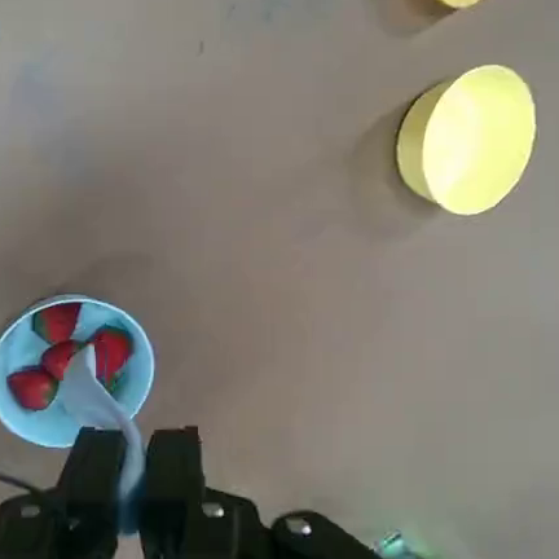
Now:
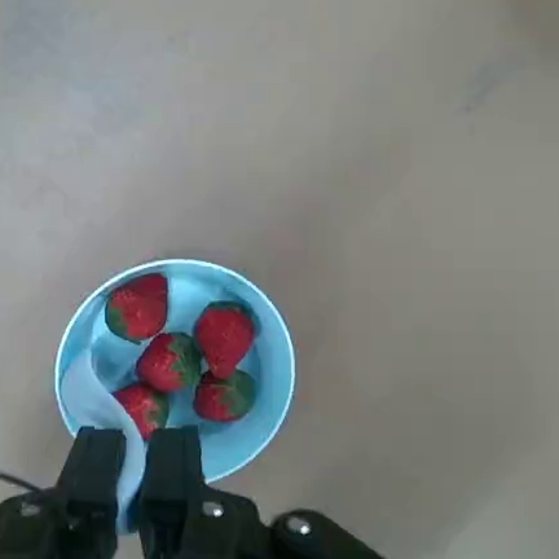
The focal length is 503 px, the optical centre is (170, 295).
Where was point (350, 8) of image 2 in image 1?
[253, 154]
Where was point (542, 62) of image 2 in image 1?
[352, 225]
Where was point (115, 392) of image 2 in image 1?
[22, 371]
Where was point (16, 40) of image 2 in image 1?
[19, 99]
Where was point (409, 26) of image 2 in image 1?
[285, 178]
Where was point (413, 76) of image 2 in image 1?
[278, 210]
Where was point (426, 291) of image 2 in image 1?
[245, 347]
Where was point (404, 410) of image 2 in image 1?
[209, 419]
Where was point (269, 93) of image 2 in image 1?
[186, 194]
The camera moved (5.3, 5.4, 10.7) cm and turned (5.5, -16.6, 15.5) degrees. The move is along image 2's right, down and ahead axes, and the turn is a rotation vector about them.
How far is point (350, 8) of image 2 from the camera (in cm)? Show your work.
In image 1: (253, 154)
Lens distortion: small
With the camera's turn undone = (253, 154) rotated by (-5.5, 16.6, -15.5) degrees = (370, 157)
Disparity in y = 157 - 8 = 149 px
Pixels from centre = 157 - 295 = -138 px
Depth = (focal length × move down - pixels from centre × move ahead) / disparity = (503 × 5.4 - (-138) × 10.7) / 149 = (2716.2 - (-1476.6)) / 149 = 4192.8 / 149 = 28.1 cm
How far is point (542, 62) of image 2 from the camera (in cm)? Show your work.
In image 1: (352, 225)
Lens distortion: small
With the camera's turn undone = (352, 225) rotated by (-5.5, 16.6, -15.5) degrees = (511, 192)
Disparity in y = 192 - 62 = 130 px
Pixels from centre = 192 - 295 = -103 px
Depth = (focal length × move down - pixels from centre × move ahead) / disparity = (503 × 5.4 - (-103) × 10.7) / 130 = (2716.2 - (-1102.1)) / 130 = 3818.3 / 130 = 29.4 cm
